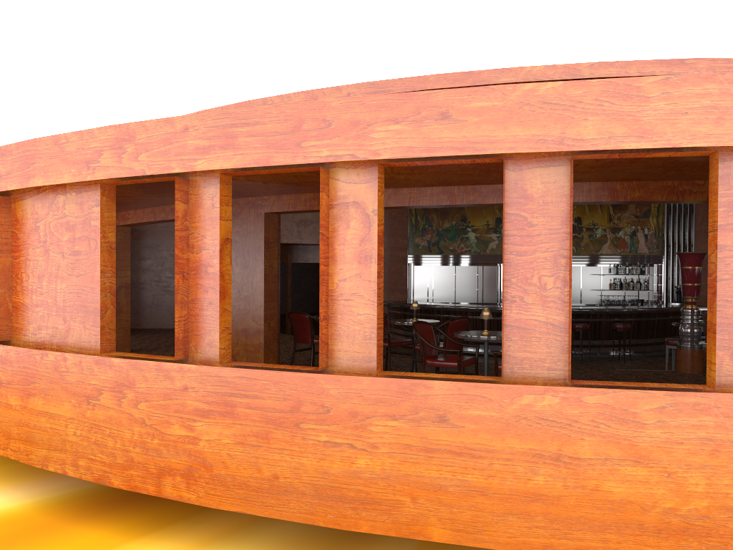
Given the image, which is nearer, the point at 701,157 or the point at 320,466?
the point at 320,466

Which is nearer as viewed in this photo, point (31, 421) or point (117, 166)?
point (117, 166)

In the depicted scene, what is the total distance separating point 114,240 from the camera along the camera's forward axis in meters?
5.46

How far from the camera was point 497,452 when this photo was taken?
13.3 ft

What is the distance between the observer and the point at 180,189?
5003 millimetres

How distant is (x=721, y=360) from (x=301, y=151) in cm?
307

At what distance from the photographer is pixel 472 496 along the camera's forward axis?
13.5 ft

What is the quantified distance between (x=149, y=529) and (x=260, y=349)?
2787 millimetres

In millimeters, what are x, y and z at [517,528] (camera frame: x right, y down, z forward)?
(961, 1550, 4028)

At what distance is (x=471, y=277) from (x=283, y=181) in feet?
34.0

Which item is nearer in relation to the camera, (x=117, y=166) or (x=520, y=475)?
(x=520, y=475)

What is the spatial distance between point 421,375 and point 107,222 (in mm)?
3033

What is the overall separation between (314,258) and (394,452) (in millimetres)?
12563

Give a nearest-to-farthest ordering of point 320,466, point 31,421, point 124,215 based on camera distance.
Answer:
point 320,466
point 31,421
point 124,215

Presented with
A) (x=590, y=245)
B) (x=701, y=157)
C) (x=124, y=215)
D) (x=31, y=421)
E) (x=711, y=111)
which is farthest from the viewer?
(x=590, y=245)

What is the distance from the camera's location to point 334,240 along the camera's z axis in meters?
4.60

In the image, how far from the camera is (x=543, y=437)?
399 cm

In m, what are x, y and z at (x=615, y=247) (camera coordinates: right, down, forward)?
(6.14, -0.90, 15.66)

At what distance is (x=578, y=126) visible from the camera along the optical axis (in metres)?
3.92

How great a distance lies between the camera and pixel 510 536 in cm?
404

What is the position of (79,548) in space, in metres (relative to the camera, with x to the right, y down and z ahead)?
(-2.29, 2.11, 5.05)

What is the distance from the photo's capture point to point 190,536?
5.31 metres

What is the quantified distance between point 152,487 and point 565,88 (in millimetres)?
4202
